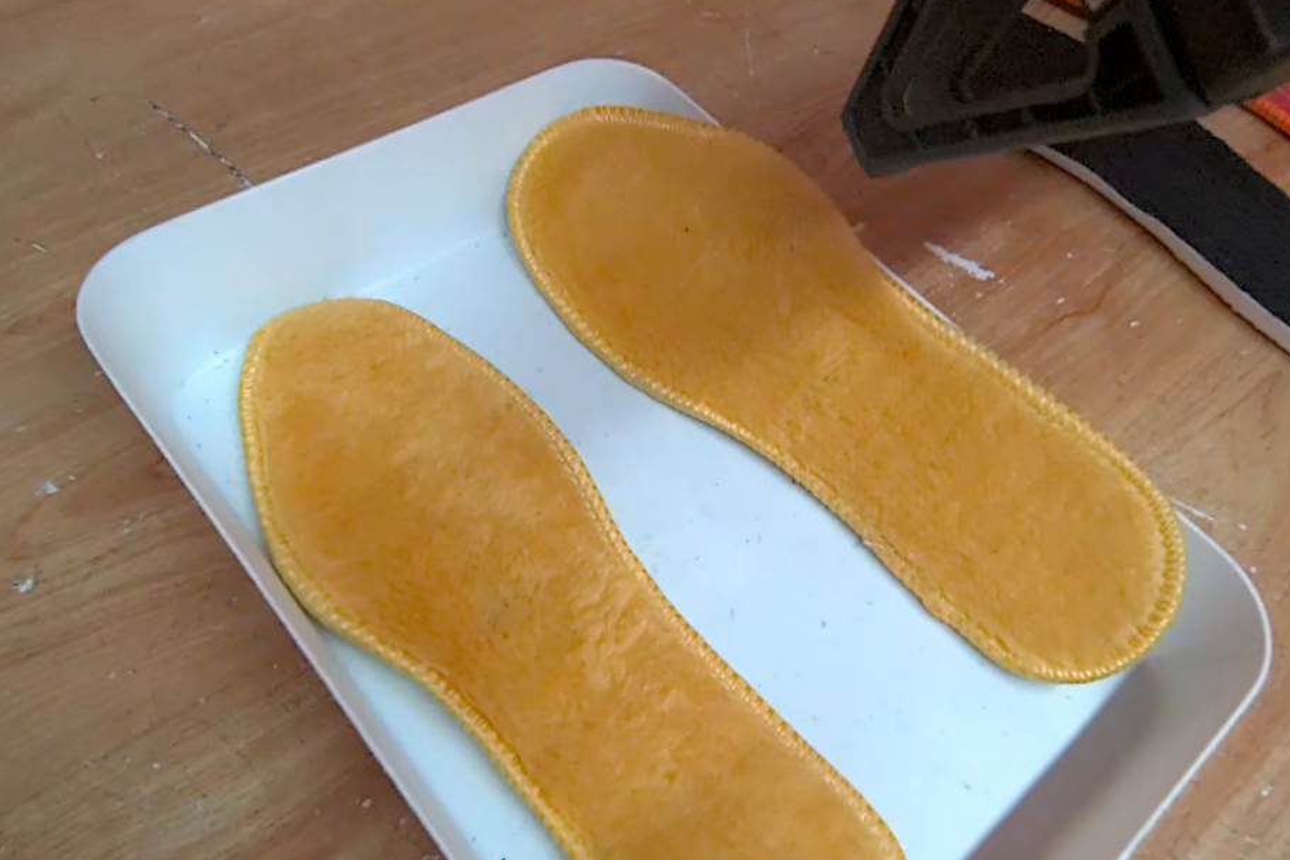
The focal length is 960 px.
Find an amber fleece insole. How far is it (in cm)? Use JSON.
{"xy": [694, 255], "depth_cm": 29.8}
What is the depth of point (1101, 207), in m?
0.39
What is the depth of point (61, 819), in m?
0.21
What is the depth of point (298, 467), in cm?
25.4
